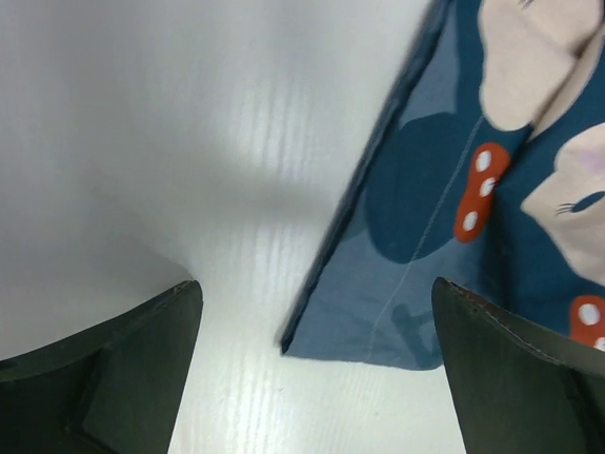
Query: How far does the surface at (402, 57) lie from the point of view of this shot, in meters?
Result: 0.150 metres
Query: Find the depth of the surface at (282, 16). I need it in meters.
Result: 0.124 metres
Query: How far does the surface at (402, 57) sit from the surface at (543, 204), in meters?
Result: 0.122 metres
